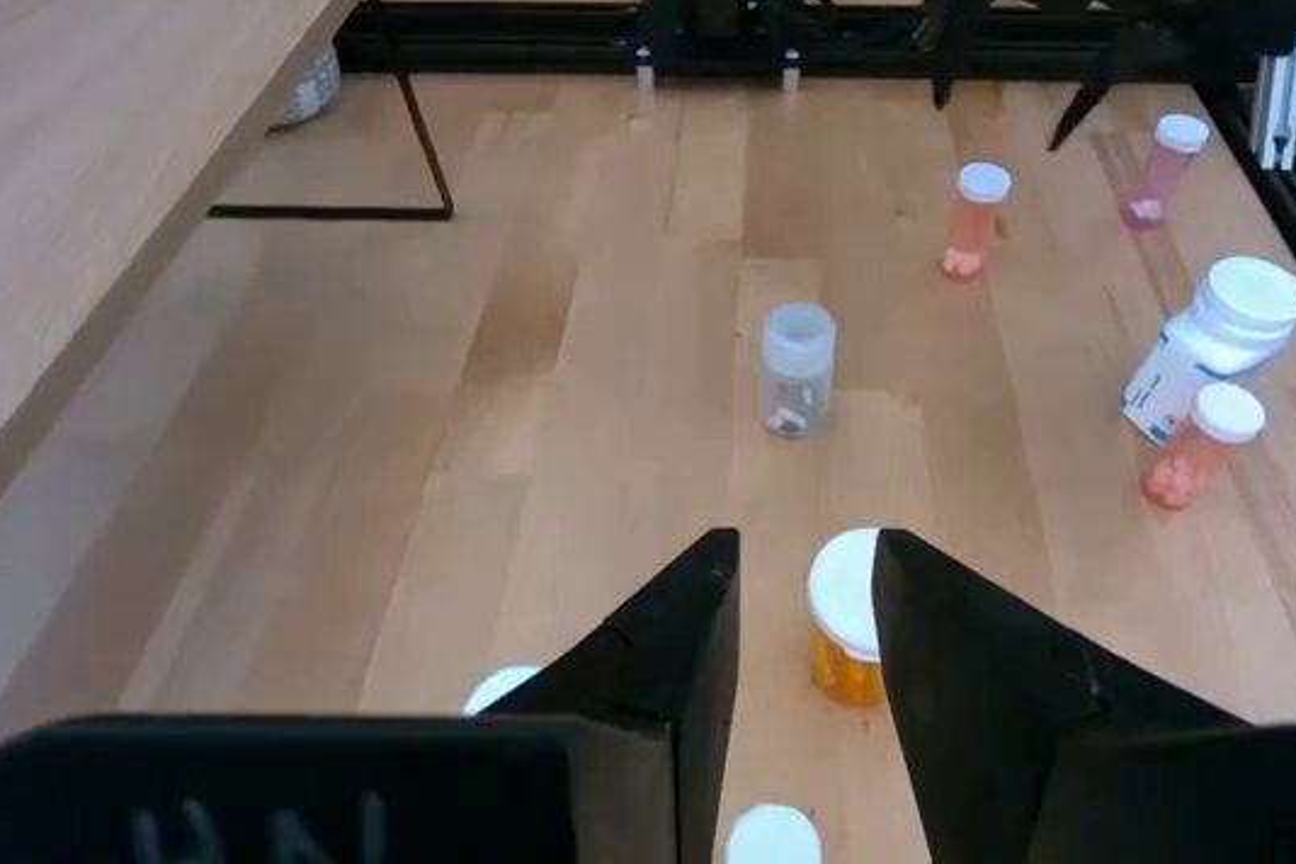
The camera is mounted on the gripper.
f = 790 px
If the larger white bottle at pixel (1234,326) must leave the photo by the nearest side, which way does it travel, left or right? Right
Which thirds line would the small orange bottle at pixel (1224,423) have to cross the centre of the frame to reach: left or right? Left
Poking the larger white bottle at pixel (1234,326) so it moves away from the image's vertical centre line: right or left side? Left
